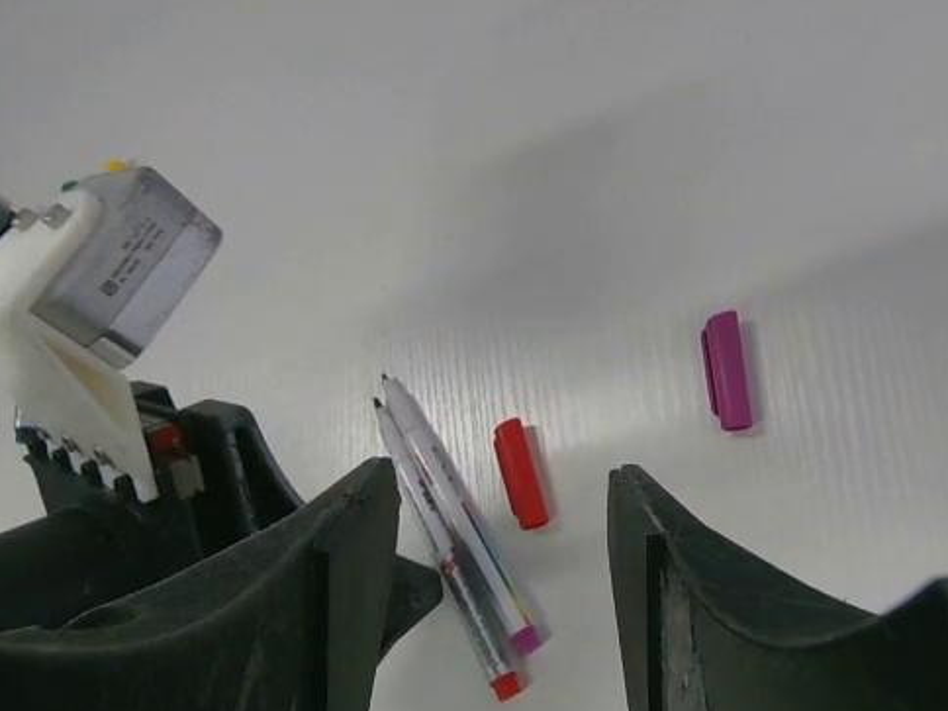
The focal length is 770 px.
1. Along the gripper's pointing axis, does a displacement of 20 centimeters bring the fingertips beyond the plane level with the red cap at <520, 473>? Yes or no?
Yes.
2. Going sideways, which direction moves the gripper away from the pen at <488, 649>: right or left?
right
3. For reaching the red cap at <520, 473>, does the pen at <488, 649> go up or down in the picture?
up
